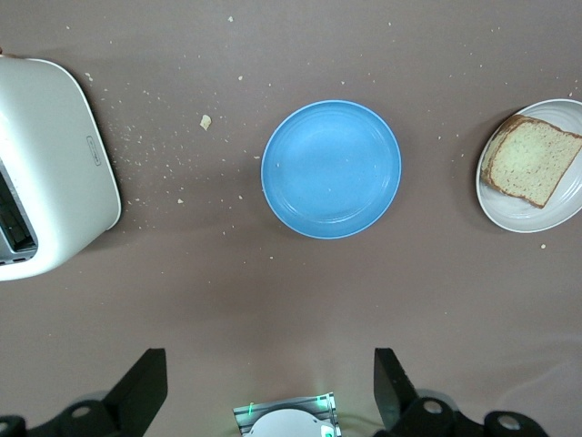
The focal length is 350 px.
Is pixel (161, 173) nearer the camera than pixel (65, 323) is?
yes

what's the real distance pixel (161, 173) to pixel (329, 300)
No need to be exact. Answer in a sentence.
The distance of pixel (161, 173) from pixel (329, 300) is about 13 inches.

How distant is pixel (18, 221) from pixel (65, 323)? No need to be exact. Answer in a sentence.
Pixel (65, 323) and pixel (18, 221) sit about 11 inches from each other.

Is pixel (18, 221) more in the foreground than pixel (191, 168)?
yes

